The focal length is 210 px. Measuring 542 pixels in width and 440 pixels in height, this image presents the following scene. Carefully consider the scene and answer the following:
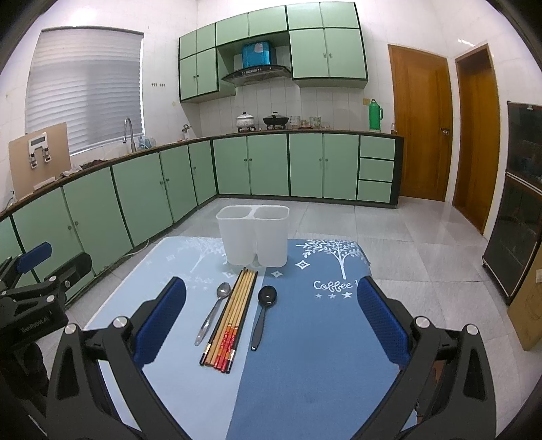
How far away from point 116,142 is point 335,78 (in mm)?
2320

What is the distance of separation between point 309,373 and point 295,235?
140.8 centimetres

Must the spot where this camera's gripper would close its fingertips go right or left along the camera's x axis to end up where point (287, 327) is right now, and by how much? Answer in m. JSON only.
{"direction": "right", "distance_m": 0.025}

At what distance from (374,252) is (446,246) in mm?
732

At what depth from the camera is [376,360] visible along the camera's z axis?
22.7 centimetres

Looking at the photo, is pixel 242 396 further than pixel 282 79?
No

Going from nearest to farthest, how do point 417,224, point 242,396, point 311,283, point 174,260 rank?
1. point 242,396
2. point 311,283
3. point 174,260
4. point 417,224

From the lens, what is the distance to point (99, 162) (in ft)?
3.685

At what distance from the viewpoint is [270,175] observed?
89.60 inches

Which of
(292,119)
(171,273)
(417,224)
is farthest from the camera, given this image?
(292,119)

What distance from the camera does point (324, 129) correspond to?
193.8 cm

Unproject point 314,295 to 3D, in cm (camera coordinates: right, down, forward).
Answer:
(8.1, 14.2, 37.4)

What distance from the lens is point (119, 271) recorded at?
122.6cm

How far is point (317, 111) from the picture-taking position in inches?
89.74

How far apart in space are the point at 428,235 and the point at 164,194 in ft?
7.804

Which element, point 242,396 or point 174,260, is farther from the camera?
point 174,260

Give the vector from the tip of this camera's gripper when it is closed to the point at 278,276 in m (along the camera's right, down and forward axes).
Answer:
(0.014, 0.081, 0.305)

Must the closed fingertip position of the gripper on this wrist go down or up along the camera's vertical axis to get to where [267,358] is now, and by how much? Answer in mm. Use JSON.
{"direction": "down", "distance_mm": 167}

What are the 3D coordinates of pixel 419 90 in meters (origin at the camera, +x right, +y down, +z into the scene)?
(1.824, -1.611, 1.687)

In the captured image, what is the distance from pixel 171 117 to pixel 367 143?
235.5 centimetres

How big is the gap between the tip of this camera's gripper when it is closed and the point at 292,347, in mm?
217

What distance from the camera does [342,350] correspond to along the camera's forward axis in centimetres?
25.8

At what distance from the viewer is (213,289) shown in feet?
1.323

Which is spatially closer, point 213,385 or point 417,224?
point 213,385

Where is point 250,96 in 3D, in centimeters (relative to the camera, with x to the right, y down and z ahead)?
(-28.3, -167.1, 242.9)

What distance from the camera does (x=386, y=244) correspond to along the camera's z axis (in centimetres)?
138.7

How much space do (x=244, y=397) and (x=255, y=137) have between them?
7.386ft
